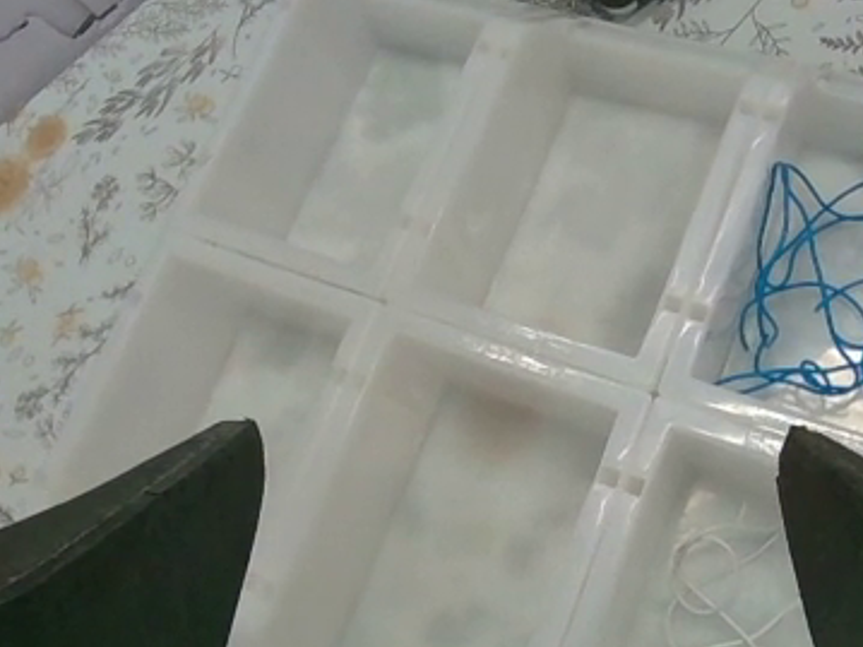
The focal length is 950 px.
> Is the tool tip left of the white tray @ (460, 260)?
no
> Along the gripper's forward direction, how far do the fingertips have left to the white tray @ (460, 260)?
21.7 cm
